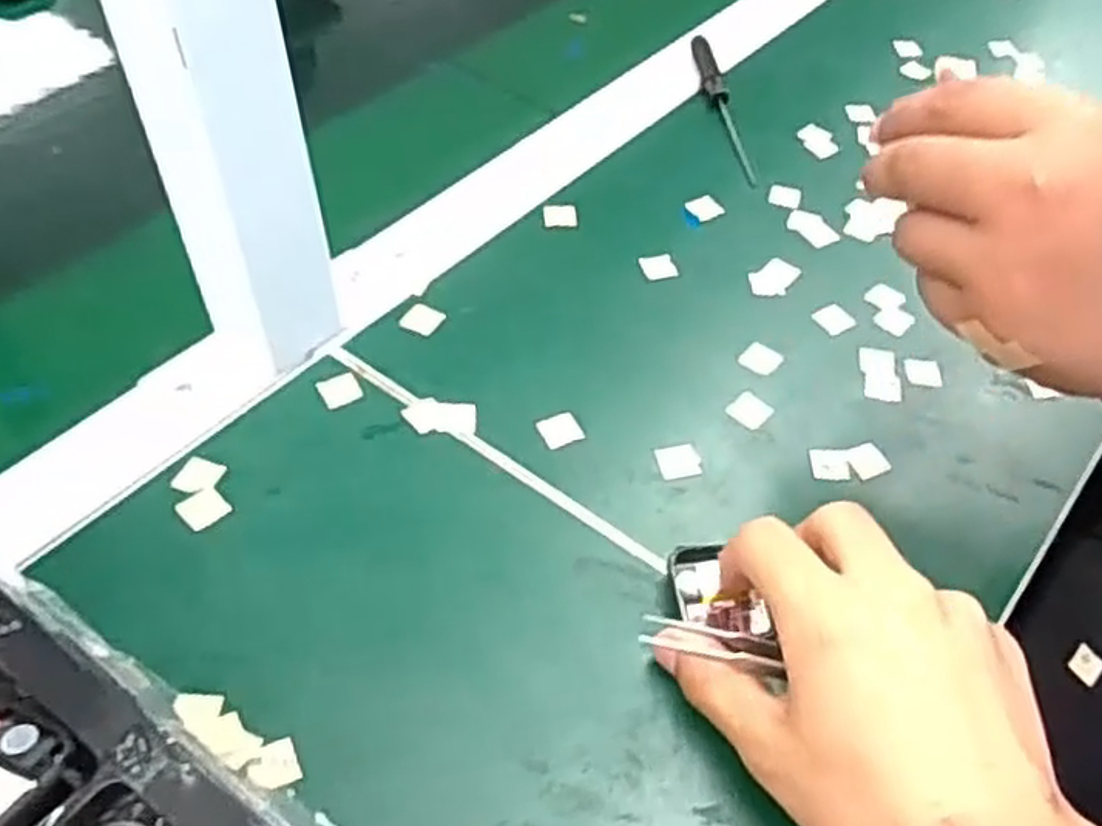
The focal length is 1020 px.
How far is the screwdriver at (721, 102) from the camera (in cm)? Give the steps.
Opposite edges: (704, 37), (749, 184)
Physical span across the line of sight ~ 8.9 cm
Span in pixels = sqrt((749 - 704)**2 + (184 - 37)**2) = 154 px
Distance = focal length * physical span / span in pixels = 1020 * 8.9 / 154 = 58.9 cm
